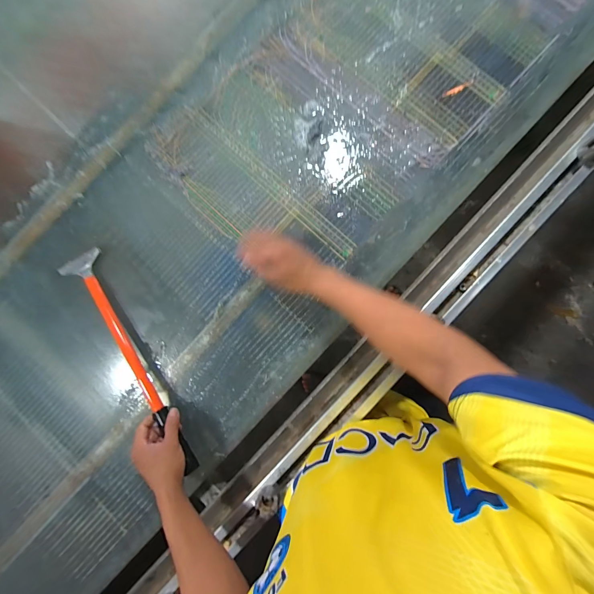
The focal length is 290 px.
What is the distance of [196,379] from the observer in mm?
540

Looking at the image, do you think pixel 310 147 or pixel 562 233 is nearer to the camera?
pixel 310 147

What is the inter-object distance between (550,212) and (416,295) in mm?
255

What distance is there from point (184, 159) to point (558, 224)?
1.56m

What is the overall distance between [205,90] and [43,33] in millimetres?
358

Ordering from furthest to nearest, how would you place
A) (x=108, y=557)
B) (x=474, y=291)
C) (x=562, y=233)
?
(x=562, y=233)
(x=108, y=557)
(x=474, y=291)

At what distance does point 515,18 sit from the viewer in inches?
21.45

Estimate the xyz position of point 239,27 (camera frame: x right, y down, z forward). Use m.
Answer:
(-0.114, -0.533, 0.572)

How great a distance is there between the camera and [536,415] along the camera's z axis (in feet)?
0.70

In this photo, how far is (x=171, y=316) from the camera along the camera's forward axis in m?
0.56

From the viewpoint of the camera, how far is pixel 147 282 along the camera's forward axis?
0.56 metres

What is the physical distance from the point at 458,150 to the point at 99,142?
2.287 feet

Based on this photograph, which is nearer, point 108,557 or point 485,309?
point 108,557

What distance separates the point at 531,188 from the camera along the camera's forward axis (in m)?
0.51

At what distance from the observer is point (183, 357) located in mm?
552

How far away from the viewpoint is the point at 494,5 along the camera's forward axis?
1.794ft

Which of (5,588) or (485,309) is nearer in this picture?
(5,588)

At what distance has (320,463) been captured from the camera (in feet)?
1.26

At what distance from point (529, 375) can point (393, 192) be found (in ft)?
4.06

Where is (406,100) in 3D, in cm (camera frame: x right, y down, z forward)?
(20.6, -36.9, 54.5)

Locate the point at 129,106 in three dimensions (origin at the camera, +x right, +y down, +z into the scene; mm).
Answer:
(-333, -380, 577)

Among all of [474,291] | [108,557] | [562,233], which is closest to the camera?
[474,291]

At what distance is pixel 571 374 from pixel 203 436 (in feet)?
5.24
